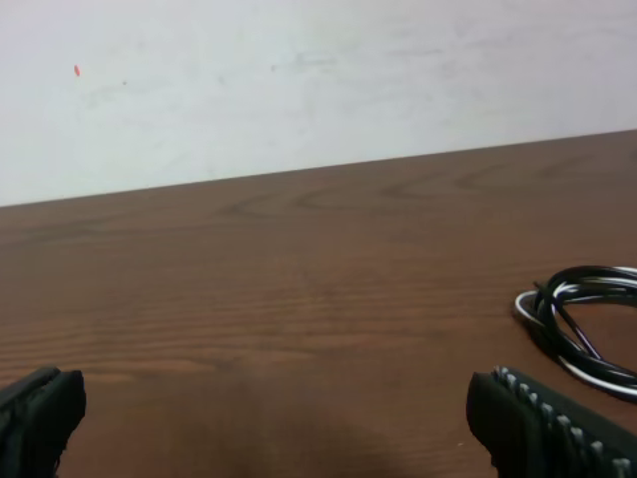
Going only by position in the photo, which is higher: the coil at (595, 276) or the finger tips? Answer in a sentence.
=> In the photo, the coil at (595, 276) appears higher than the finger tips.
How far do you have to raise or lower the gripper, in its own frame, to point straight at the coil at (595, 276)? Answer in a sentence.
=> Go 10.0 cm down.
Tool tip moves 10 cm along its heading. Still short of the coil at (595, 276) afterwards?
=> Yes.
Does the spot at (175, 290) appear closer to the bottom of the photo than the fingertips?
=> No.
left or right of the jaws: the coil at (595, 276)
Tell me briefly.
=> The coil at (595, 276)? right.
